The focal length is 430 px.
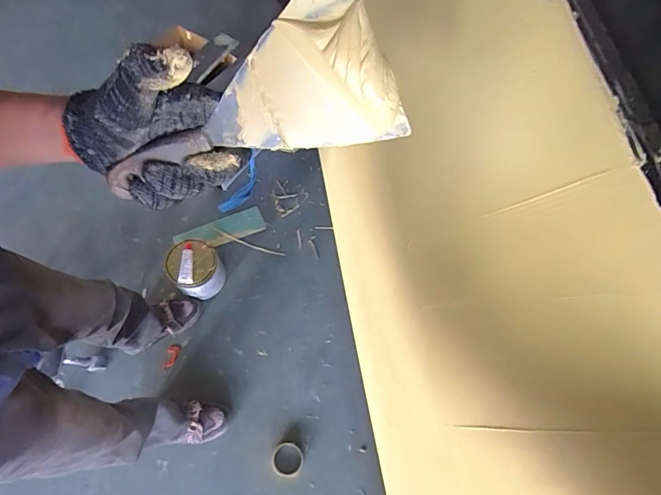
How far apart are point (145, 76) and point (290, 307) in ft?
3.83

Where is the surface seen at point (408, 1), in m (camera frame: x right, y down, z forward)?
(0.135, -0.435, 0.768)

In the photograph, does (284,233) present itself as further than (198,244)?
Yes

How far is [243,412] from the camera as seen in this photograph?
123.7cm

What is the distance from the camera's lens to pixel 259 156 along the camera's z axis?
1616mm

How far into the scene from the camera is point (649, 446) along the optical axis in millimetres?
253

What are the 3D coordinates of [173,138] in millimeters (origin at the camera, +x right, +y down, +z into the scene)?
(-113, -78, 298)

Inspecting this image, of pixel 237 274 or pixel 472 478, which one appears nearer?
pixel 472 478

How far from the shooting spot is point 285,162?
5.186ft

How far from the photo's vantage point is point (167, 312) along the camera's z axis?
125.0cm

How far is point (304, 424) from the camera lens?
123.1 centimetres

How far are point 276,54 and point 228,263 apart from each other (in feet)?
3.95

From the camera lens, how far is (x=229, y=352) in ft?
4.26

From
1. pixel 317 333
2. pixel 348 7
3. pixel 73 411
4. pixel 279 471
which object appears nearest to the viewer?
pixel 348 7

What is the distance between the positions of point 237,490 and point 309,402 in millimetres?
307

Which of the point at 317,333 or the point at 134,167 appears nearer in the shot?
the point at 134,167

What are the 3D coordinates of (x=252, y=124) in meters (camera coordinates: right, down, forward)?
(-0.056, -0.087, 0.297)

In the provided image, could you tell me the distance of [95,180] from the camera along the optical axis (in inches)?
59.22

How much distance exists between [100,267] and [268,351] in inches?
26.36

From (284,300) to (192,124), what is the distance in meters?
1.11

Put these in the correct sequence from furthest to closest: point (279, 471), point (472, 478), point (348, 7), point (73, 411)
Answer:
point (279, 471), point (73, 411), point (472, 478), point (348, 7)

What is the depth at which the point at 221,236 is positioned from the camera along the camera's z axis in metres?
1.44

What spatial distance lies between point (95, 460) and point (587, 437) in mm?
830
